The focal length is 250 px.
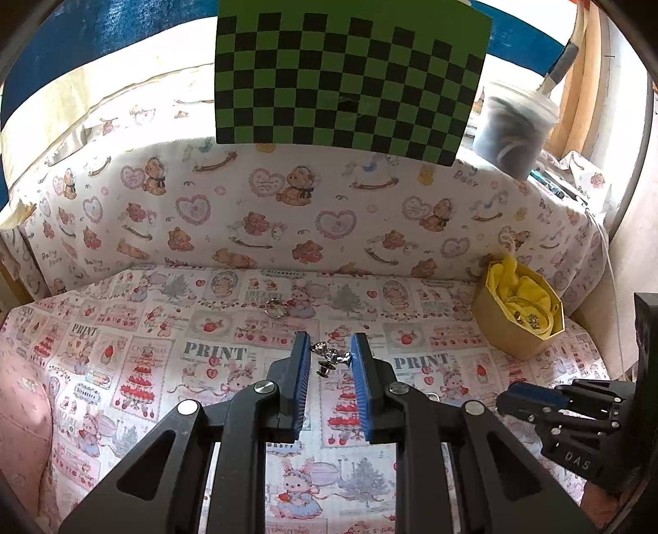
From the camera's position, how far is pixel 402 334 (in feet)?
0.721

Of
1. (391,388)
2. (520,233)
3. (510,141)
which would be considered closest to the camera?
(391,388)

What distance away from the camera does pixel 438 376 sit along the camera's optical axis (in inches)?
7.46

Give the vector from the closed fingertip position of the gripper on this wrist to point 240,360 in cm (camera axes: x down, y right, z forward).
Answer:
(3.2, -6.6, 4.8)

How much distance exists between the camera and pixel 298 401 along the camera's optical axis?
7.6cm

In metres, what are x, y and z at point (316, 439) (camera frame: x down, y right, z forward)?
(0.112, -0.008, 0.145)

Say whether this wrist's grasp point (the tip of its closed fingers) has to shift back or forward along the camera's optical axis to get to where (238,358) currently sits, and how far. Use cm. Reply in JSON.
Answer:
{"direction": "forward", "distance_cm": 4.9}

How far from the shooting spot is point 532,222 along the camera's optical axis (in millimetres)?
215

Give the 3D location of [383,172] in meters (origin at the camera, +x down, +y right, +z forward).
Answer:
(-0.082, 0.044, 0.188)

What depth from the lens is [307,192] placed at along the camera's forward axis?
0.651ft

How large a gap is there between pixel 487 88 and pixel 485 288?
21.8 cm

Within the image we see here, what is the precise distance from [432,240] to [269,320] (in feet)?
0.570

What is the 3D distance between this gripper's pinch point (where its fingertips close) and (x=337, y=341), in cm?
7.9

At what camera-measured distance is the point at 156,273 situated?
23.2 centimetres

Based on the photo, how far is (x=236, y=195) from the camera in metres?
0.194

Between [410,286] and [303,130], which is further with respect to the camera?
[410,286]

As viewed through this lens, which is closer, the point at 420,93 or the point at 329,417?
the point at 420,93

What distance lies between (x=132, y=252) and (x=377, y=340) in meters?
0.277

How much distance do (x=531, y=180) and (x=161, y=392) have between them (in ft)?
1.411

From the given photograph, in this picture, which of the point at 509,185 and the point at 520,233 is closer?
the point at 509,185

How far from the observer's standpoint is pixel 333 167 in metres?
0.184

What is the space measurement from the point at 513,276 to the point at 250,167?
0.996 ft

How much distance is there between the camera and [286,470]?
0.411 feet

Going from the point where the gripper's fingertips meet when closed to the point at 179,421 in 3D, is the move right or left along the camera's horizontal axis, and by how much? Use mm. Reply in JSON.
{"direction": "left", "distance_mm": 45}

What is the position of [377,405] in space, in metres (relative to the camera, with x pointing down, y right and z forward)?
(0.043, 0.016, 0.074)

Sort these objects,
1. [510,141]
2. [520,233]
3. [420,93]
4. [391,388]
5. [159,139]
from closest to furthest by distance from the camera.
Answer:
[391,388] → [420,93] → [159,139] → [510,141] → [520,233]

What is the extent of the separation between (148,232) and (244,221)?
110 mm
